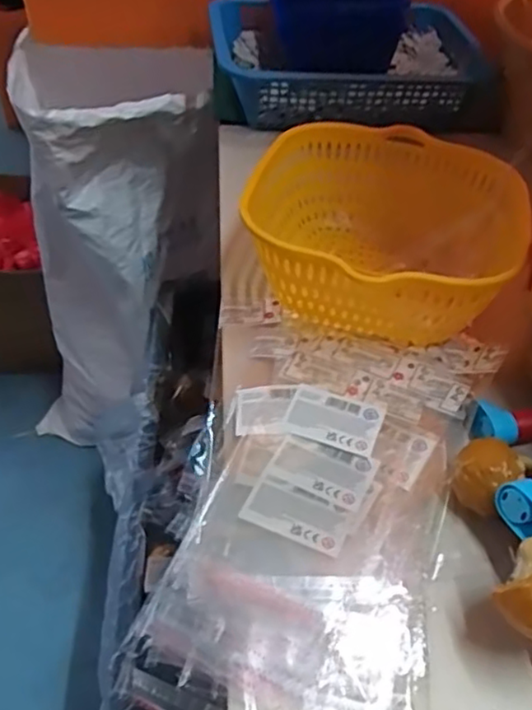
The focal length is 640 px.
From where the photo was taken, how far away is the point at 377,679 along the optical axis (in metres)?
0.303

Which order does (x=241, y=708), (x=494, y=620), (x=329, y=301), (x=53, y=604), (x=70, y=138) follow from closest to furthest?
(x=241, y=708), (x=494, y=620), (x=329, y=301), (x=70, y=138), (x=53, y=604)

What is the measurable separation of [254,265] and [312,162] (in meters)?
0.099

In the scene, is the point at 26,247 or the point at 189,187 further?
the point at 26,247

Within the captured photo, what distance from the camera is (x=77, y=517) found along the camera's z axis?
3.824 ft

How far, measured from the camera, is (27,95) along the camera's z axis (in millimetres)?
742

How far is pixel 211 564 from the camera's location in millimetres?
340

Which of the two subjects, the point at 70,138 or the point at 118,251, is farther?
the point at 118,251

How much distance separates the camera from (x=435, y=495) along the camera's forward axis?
0.370 meters

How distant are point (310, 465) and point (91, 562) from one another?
85.9 centimetres

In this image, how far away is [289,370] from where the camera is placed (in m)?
0.433

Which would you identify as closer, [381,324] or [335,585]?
[335,585]

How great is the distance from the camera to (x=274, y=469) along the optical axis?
0.379 meters

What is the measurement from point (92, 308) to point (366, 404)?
28.68 inches

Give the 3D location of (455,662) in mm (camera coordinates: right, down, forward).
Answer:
(96, 157, 314)

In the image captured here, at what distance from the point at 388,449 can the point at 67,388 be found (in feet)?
2.992

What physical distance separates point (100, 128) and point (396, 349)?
1.560 feet

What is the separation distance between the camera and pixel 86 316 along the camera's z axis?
1.058 metres

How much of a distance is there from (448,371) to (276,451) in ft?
0.449

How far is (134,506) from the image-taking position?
28.55 inches

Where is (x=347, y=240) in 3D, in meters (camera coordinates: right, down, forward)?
(0.071, -0.099, 0.552)

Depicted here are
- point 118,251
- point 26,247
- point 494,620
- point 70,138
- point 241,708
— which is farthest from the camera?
point 26,247

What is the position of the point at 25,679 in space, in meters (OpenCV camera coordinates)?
(-0.379, 0.512, 1.018)
